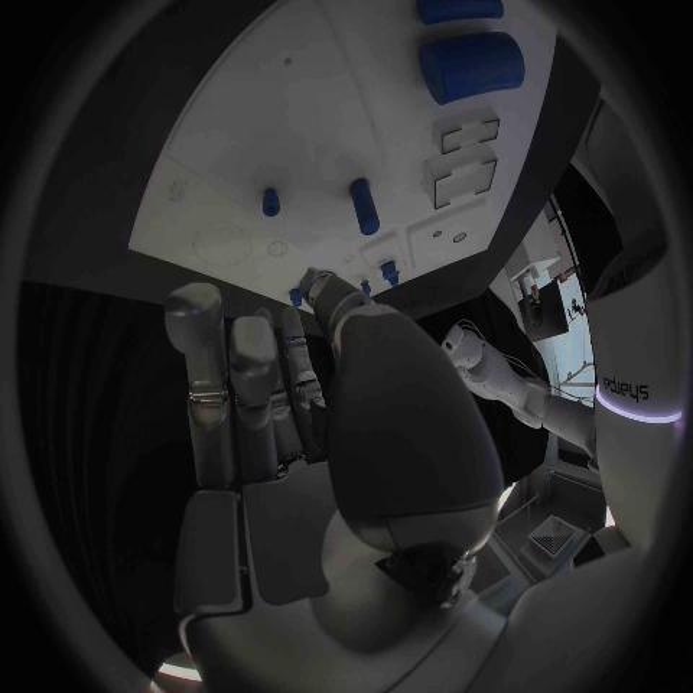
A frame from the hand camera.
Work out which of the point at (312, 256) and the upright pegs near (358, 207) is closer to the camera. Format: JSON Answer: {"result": "upright pegs near (358, 207)"}
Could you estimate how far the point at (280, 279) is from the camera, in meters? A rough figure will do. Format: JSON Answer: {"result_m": 0.26}
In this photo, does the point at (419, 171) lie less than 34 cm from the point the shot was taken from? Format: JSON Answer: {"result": true}
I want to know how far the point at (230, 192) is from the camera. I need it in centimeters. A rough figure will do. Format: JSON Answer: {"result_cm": 11}
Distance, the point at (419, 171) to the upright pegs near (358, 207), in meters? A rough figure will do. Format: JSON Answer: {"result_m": 0.08}
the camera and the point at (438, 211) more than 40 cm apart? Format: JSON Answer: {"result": false}
